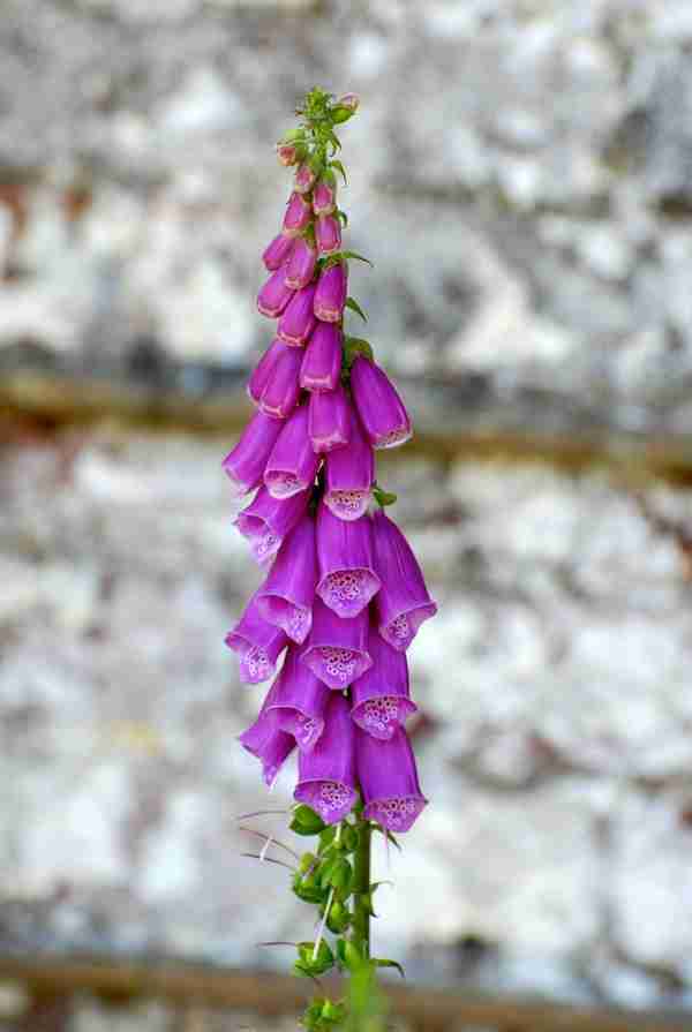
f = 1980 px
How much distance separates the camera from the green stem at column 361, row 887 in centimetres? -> 65 centimetres
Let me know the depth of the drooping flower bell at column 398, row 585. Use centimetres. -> 70 centimetres
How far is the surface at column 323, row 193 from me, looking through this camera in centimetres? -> 66 centimetres
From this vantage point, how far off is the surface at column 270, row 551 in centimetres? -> 70 centimetres
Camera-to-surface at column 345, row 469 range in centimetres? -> 68 centimetres
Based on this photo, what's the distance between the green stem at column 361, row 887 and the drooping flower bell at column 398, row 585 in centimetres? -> 11 centimetres
